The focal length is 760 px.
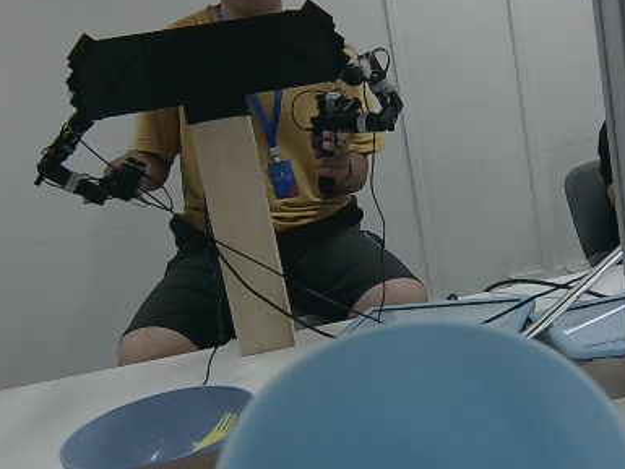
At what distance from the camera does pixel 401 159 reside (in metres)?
2.56

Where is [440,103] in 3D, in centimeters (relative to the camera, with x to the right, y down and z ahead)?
(43.5, -44.7, 253.8)

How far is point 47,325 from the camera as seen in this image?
101.62 inches

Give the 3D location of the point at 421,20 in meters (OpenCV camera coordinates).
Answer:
(0.361, -0.712, 2.492)

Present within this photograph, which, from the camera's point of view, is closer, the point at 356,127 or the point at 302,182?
the point at 356,127

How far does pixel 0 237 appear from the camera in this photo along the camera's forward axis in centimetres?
251.5

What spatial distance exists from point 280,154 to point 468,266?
110.0cm

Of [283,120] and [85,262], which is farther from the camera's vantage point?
[85,262]

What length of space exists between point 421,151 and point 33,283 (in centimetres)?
134.8

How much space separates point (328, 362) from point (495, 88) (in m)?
2.47

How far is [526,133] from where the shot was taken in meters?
2.58

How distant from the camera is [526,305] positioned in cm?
114.0

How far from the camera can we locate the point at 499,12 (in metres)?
2.50

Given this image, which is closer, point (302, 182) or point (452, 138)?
point (302, 182)

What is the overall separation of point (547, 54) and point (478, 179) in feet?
1.61

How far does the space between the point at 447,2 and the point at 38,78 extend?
1328mm

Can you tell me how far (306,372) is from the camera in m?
0.21

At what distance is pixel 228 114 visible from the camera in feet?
4.03

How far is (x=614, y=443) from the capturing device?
0.576ft

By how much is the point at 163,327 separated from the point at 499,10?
167.7 centimetres

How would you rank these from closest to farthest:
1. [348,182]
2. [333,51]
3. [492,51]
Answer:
[333,51] < [348,182] < [492,51]

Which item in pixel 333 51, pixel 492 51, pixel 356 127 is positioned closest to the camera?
pixel 333 51

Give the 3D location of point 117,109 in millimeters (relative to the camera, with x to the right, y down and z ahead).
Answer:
(-303, -196, 1220)
